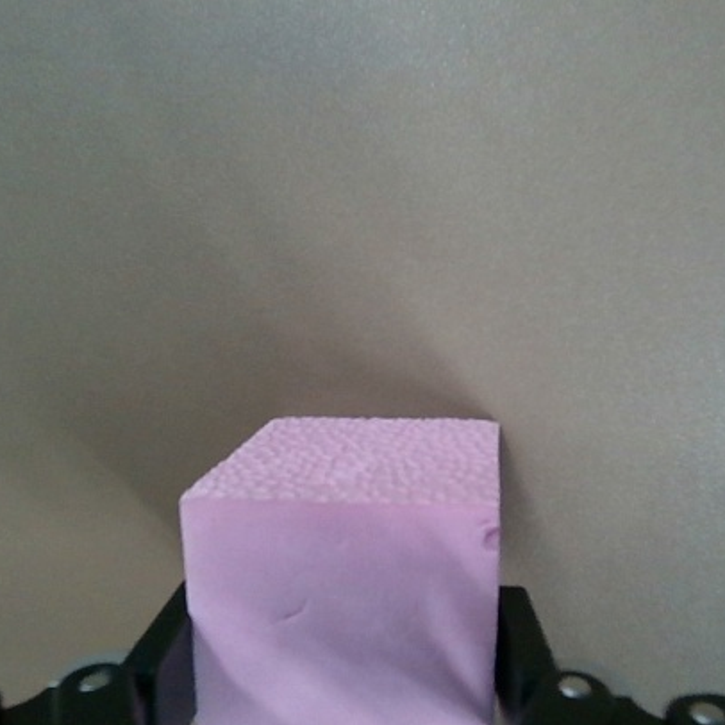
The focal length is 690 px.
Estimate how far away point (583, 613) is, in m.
0.18
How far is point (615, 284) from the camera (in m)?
0.17
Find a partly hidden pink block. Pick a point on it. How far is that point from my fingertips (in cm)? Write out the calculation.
Where the fingertips would meet: pixel (353, 639), depth ≈ 16.4 cm
Partly hidden pink block: pixel (341, 538), depth ≈ 12.6 cm
Forward = object depth - fingertip depth = 12.6 - 16.4 = -3.8 cm
Right of the fingertips ≈ 0.0 cm
Down from the fingertips ≈ -3.3 cm
Straight-line distance = √(forward² + right² + down²) = √((-3.8)² + 0.0² + (-3.3)²) = 5.0 cm
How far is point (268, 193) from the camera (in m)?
0.18
